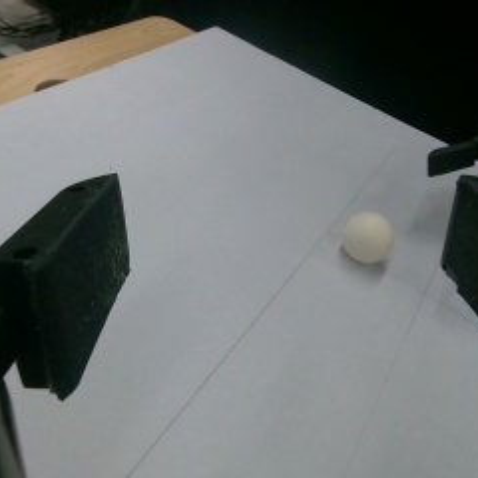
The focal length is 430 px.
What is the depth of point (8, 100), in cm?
43.1
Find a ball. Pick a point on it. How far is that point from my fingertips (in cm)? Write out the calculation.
Where the fingertips would meet: pixel (277, 220), depth: about 10.8 cm
Ball: pixel (367, 238), depth: about 32.6 cm
Forward = object depth - fingertip depth = 32.6 - 10.8 = 21.8 cm
Right of the fingertips: about 7.7 cm
Down from the fingertips: about 0.4 cm
Straight-line distance = sqrt(forward^2 + right^2 + down^2) = sqrt(21.8^2 + 7.7^2 + 0.4^2) = 23.1 cm
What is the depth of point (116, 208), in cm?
10.0
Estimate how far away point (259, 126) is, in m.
0.459
